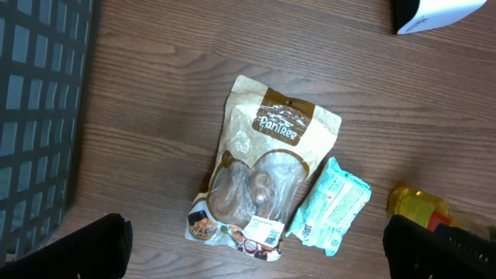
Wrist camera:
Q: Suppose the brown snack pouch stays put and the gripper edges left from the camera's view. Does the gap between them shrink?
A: no
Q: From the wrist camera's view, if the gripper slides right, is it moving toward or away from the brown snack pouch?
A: toward
